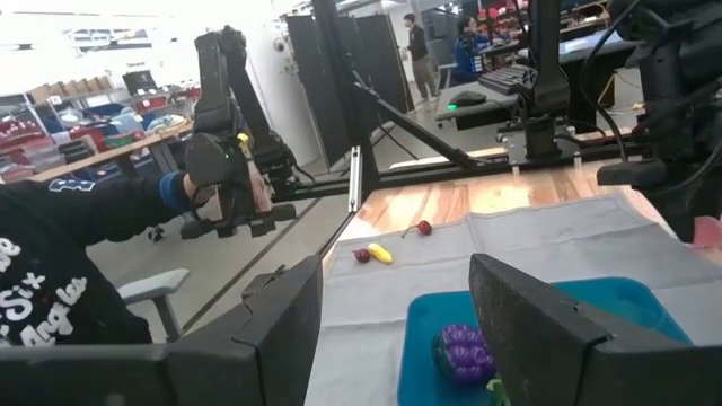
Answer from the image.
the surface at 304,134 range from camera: 4.54 m
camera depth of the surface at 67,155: 2.61 m
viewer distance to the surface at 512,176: 0.71 m
